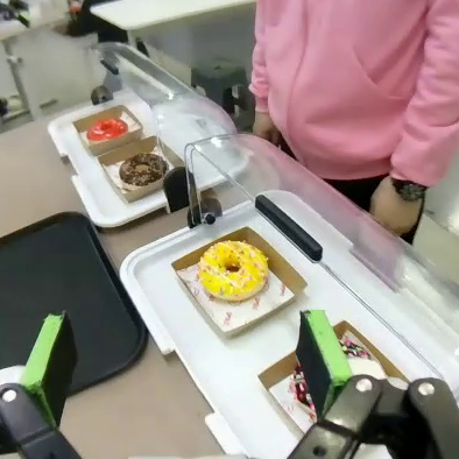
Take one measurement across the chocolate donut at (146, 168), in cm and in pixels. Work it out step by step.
Physical span ≈ 8.7 cm
Edge pixels: (121, 180), (163, 159)
Span in pixels = √((163 − 121)² + (180 − 159)²) = 47 px
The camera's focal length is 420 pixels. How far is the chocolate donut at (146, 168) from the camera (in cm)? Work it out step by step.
Depth = focal length × physical span ÷ span in pixels = 420 × 8.7 ÷ 47 = 77.7 cm
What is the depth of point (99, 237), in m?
0.659
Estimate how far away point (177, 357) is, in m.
0.492
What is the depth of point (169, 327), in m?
0.525
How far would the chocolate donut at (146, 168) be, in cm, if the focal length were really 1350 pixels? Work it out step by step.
Depth = focal length × physical span ÷ span in pixels = 1350 × 8.7 ÷ 47 = 249.9 cm
